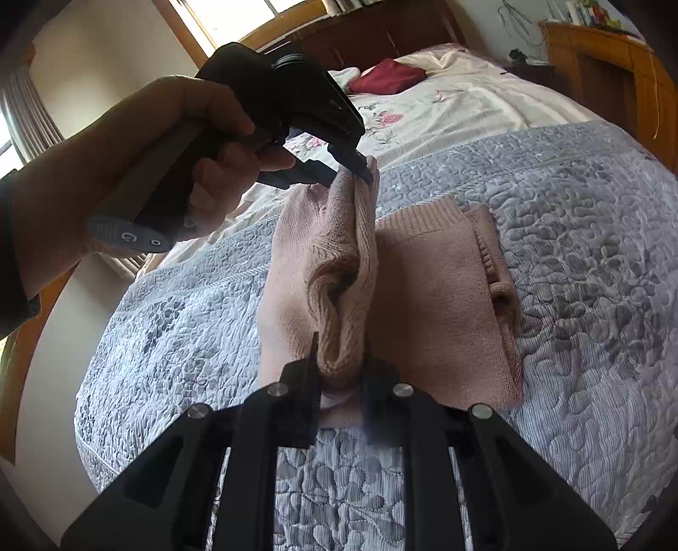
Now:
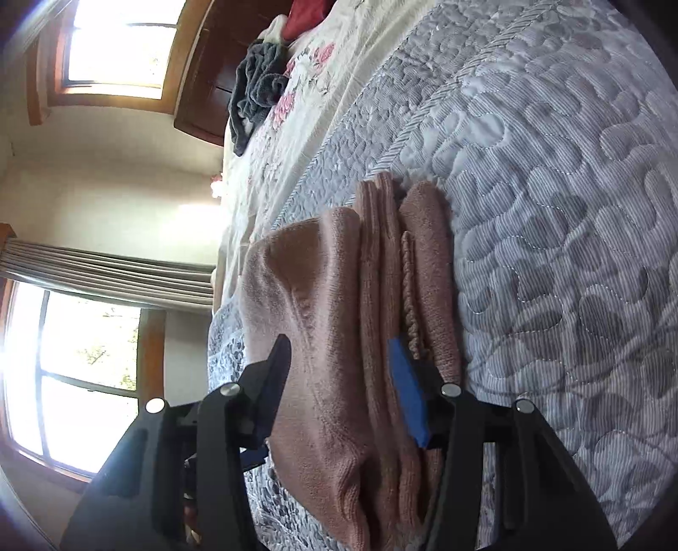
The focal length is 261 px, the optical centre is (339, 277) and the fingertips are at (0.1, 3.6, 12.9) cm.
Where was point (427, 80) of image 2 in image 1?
[490, 166]
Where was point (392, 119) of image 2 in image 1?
[461, 175]
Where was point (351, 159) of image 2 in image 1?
[414, 186]
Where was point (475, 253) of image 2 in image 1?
[514, 238]
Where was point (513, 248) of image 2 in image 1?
[535, 238]
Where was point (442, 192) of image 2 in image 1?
[492, 214]
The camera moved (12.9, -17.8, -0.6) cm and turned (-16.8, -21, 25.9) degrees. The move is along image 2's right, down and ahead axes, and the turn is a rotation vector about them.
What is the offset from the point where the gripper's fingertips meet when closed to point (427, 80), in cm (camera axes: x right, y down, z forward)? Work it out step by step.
Same point in image 1: (490, 166)
Lens distortion: too large to triangulate
Estimated depth: about 17.1 cm
Right of the camera: about 7.7 cm
Down from the camera: about -17.4 cm
Offset = (right, down, depth) - fingertips = (7.7, -17.4, 17.1) - (0.1, 3.6, 12.9) = (7.6, -21.0, 4.2) cm
Would the fingertips close on that exact spot? no
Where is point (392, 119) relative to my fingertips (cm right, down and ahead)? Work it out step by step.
Same point in image 1: (461, 175)
Lens distortion: too large to triangulate
Estimated depth: about 21.3 cm
Right of the camera: about 5.0 cm
Down from the camera: about -15.1 cm
Offset = (right, down, depth) - fingertips = (5.0, -15.1, 21.3) - (0.1, 3.6, 12.9) = (4.9, -18.7, 8.4) cm
Would the fingertips close on that exact spot? no
